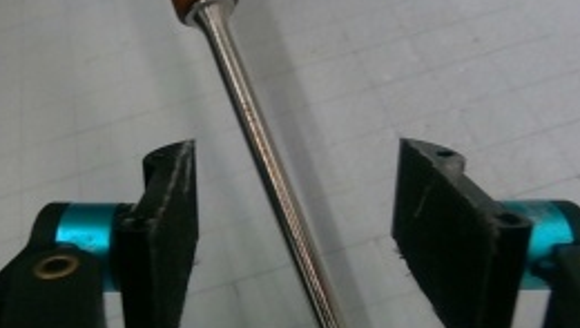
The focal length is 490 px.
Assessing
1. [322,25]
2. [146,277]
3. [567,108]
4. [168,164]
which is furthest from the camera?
[322,25]

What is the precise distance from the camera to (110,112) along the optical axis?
0.20m

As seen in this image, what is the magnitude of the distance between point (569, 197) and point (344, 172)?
0.235 ft

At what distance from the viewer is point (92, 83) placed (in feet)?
0.67

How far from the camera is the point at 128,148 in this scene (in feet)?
0.61

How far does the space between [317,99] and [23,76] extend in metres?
0.13

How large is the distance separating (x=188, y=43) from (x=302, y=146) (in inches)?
2.98

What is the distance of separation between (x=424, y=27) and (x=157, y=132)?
11.8 centimetres

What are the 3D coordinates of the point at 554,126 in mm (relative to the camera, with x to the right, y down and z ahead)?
(92, -13, 177)

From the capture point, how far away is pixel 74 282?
0.206 feet

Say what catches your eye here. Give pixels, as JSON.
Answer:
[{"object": "thin polished steel shank", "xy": [277, 195]}]

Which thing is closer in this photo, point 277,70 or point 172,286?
point 172,286

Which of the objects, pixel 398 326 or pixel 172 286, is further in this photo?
pixel 398 326

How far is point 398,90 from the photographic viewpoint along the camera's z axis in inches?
7.49

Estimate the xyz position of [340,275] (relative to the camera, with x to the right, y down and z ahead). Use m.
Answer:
(0.015, 0.035, 0.155)

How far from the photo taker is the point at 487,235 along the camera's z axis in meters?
0.07

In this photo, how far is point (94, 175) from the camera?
0.591 ft

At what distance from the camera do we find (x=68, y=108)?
0.20 m
